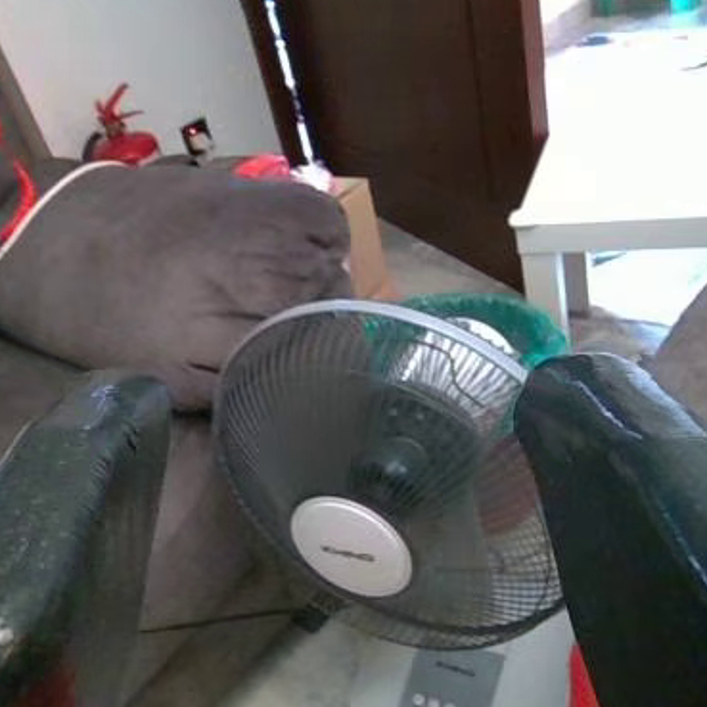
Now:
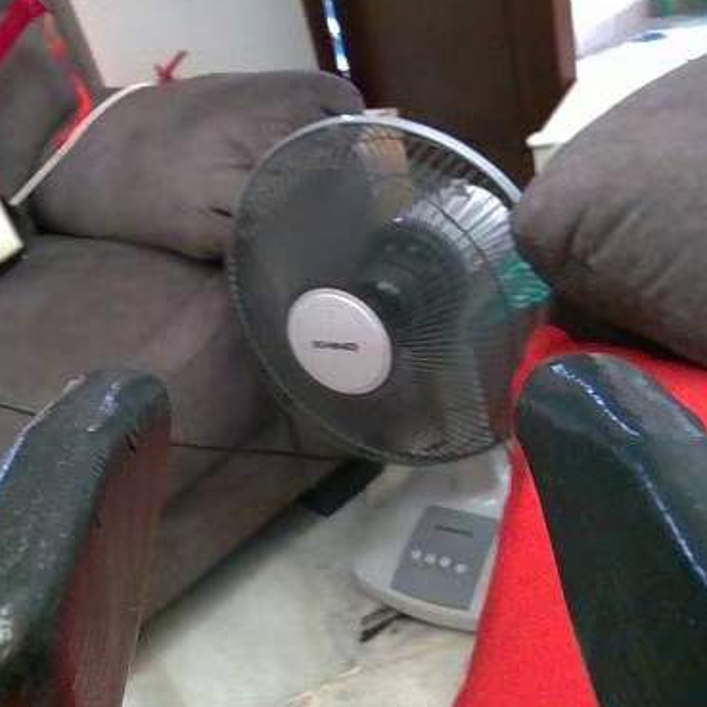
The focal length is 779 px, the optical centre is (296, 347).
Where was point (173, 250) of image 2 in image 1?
hidden
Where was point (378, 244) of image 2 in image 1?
[394, 442]
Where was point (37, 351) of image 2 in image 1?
hidden
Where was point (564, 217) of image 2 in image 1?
hidden
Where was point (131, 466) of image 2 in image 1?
on the gripper
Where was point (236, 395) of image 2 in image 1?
[225, 559]
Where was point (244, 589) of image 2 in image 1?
out of view
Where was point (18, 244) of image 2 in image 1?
out of view
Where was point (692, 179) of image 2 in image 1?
out of view
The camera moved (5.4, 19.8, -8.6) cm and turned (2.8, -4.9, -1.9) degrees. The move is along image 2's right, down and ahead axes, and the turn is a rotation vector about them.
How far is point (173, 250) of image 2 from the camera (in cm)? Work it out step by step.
Match in image 1: hidden, so can't triangulate
Depth by eye ≈ 89.0 cm
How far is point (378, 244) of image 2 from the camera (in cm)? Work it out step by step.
Match in image 1: (394, 442)
Lens distortion: small
Without the rotation = (394, 442) rotated by (-2.8, 4.9, 1.9) degrees = (460, 487)
Parallax in y = 487 - 244 = 243 px
Pixels from centre = 487 - 347 = 140 px
Depth = (focal length × move down - pixels from centre × move ahead) / parallax = (779 × 19.8 - 140 × (-8.6)) / 243 = (15424.2 - (-1204)) / 243 = 16628.2 / 243 = 68.4 cm
